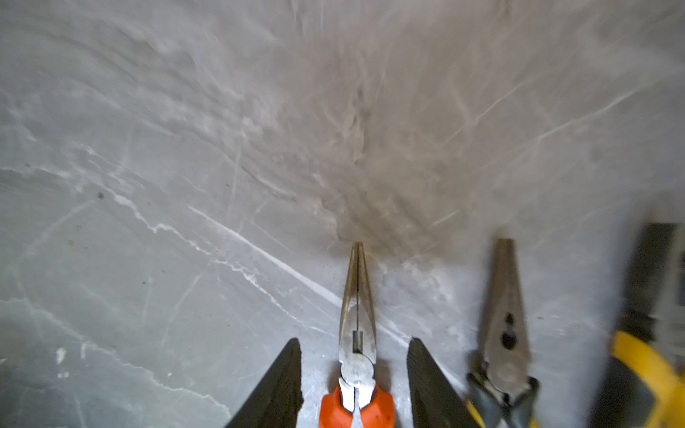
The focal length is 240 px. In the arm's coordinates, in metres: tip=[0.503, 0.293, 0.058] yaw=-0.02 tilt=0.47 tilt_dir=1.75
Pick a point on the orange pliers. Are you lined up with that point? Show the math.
Orange pliers: pixel (356, 297)
Going straight down, the gripper lands at: (357, 319)
Gap right in the picture ≈ 0.000 m
Gap up in the picture ≈ 0.012 m
Picture right, in the arm's axes = (cos(yaw), sin(yaw)) = (cos(-0.02), sin(-0.02)) = (1.000, -0.020)
Picture up, in the arm's axes = (-sin(yaw), cos(yaw)) = (0.020, 1.000)
Move = gap right × picture right + gap up × picture up = 0.000 × (1.000, -0.020) + 0.012 × (0.020, 1.000) = (0.000, 0.012) m
Target = tip + move = (0.503, 0.293) + (0.000, 0.012) = (0.503, 0.305) m
Length of the move = √(0.000² + 0.012²) = 0.012 m
Lined up (within 0.02 m)? 0.012 < 0.02, so yes
